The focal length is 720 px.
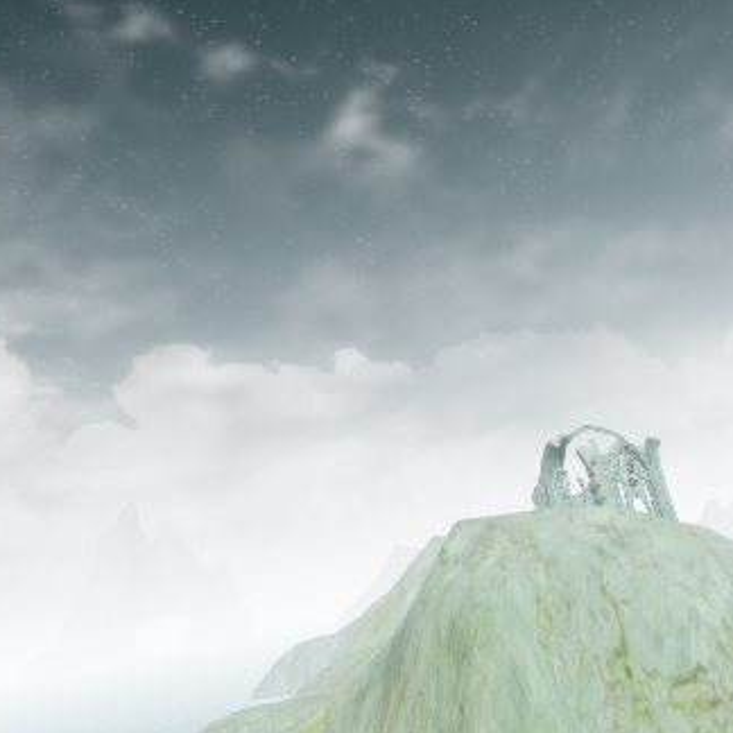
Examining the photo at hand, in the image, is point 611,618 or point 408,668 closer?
point 611,618

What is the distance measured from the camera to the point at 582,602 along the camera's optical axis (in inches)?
946

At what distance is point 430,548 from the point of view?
269 feet

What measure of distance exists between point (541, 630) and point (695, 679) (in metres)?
4.39

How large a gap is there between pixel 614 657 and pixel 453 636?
502cm

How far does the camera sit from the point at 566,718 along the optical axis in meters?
22.3

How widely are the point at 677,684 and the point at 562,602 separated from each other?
3759mm

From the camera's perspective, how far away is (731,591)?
22751mm

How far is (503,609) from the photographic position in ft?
79.8

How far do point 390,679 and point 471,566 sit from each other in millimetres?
5224

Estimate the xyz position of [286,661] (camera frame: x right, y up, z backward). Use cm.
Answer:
(-801, -3057, -8562)

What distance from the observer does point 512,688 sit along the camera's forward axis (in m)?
23.0

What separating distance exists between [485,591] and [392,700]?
17.4 feet

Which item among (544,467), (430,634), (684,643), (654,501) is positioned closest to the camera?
(684,643)

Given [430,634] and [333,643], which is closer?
[430,634]

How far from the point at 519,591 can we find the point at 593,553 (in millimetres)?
2859

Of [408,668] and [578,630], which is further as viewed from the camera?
[408,668]

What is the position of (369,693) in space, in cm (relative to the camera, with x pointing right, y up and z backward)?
(34, -1198, -3023)

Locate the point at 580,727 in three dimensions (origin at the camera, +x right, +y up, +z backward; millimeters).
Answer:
(6117, -9802, -22137)

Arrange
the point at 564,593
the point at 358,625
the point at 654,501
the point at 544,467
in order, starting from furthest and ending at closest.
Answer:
the point at 358,625 > the point at 544,467 > the point at 654,501 > the point at 564,593

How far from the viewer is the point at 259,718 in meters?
51.2

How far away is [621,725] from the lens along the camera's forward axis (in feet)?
71.0

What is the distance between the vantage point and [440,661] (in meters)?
25.4
